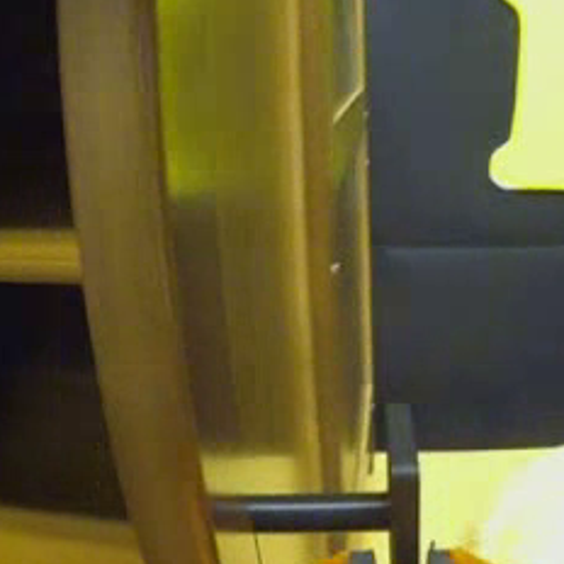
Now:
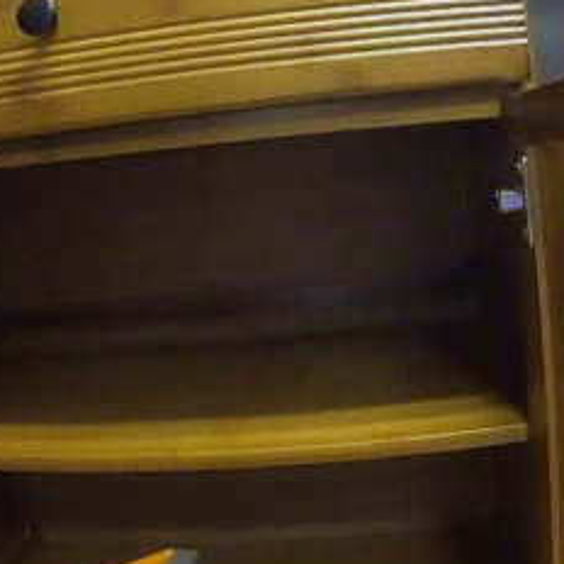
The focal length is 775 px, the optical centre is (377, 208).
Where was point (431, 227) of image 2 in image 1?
hidden
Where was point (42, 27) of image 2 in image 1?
out of view
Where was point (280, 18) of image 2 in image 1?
out of view
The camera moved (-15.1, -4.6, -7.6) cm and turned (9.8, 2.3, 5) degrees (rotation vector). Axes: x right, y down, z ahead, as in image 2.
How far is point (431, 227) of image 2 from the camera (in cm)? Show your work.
Same point in image 1: hidden, so can't triangulate
Estimated depth: about 80.0 cm
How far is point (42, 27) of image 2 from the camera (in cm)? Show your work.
Same point in image 1: out of view, so can't triangulate
Estimated depth: about 39.5 cm
